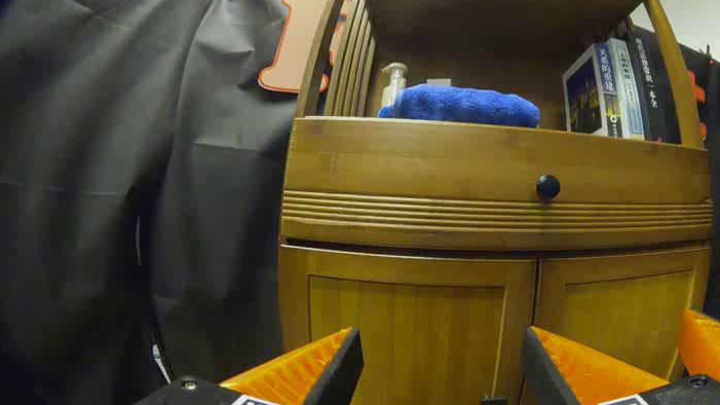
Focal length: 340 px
the shoe cabinet at pixel (495, 216) camera range (centimetres)	30
farther from camera (point (369, 397) vs point (642, 191))	point (369, 397)
point (573, 181)-point (303, 119) closer to camera	point (573, 181)
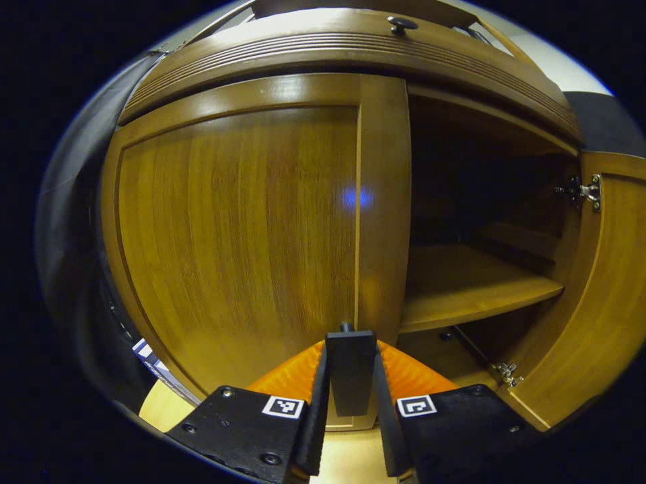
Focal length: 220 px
the shelf at pixel (473, 282) camera range (centimetres)	22
point (374, 88)-point (375, 315) closer to camera	point (374, 88)
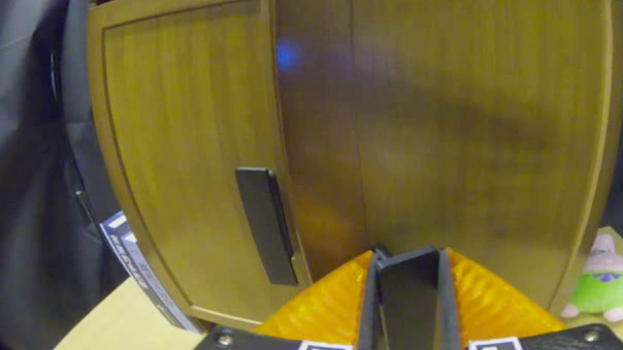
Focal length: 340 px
the dark vertical handle at pixel (265, 224) camera range (centimetres)	30
point (157, 260)-point (144, 163) closer to camera	point (144, 163)
